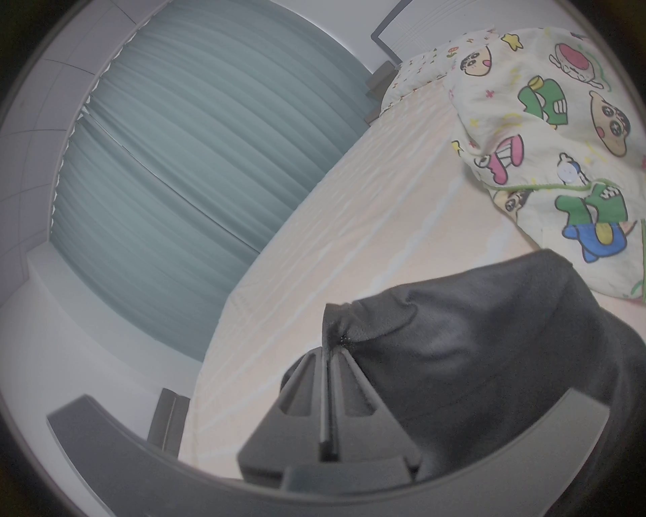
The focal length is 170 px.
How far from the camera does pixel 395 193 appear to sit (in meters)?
0.242

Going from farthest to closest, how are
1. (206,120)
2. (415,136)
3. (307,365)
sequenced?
(206,120) → (415,136) → (307,365)

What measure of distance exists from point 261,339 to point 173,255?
1.425 m

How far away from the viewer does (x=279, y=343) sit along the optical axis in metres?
0.246

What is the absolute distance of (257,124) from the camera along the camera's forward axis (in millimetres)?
971

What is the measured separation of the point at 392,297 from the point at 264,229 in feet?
4.145

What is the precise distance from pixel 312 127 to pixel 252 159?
48.2cm

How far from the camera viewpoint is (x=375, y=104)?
1109 millimetres

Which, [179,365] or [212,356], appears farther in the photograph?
[179,365]

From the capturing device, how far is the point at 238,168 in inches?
41.87

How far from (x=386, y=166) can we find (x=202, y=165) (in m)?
1.264

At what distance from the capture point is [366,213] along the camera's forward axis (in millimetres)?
278

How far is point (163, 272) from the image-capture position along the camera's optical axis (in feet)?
3.916

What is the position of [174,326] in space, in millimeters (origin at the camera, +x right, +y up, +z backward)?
(-1543, -699, -1412)

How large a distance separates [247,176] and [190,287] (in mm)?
1068

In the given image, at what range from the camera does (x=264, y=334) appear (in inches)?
11.96

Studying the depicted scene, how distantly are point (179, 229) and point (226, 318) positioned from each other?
92.9 centimetres

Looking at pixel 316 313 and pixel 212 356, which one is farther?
pixel 212 356

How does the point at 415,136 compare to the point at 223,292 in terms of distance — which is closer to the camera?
the point at 415,136

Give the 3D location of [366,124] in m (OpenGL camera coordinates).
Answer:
(0.355, 1.075, -1.156)

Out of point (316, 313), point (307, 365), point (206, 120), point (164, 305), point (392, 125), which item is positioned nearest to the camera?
point (307, 365)

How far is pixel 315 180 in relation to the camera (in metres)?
1.218

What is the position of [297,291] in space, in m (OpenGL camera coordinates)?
(-0.043, -0.057, -0.302)
